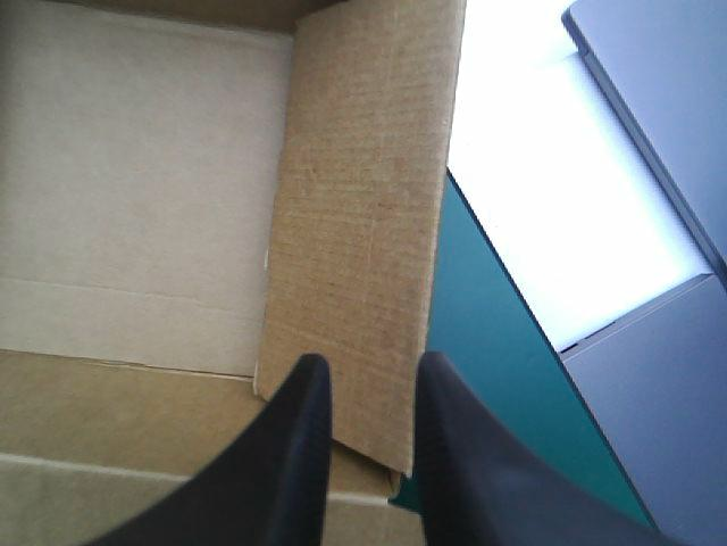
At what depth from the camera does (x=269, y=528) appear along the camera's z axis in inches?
2.42

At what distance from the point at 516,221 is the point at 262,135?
0.142 meters

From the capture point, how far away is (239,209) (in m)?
0.286

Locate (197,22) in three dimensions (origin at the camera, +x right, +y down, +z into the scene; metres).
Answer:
(-0.083, -0.113, 0.285)

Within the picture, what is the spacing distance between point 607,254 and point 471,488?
26.7 centimetres

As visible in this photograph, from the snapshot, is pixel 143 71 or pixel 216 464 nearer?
pixel 216 464

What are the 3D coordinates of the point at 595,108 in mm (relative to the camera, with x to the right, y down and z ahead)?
(127, -75, 307)

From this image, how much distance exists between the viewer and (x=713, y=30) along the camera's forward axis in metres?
0.307

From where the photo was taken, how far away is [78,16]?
281 mm

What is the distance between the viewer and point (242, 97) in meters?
0.284

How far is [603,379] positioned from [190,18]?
28.4 cm

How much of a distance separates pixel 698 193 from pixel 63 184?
0.332m

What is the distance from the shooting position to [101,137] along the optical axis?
0.926 ft

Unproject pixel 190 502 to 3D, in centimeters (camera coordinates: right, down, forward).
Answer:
(-2.1, 3.1, 6.8)

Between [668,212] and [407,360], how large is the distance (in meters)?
0.208

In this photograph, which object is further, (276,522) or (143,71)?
(143,71)

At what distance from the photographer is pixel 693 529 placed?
30.6 centimetres

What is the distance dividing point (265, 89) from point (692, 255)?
9.69 inches

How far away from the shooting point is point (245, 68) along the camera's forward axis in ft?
0.932

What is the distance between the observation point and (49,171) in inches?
11.09
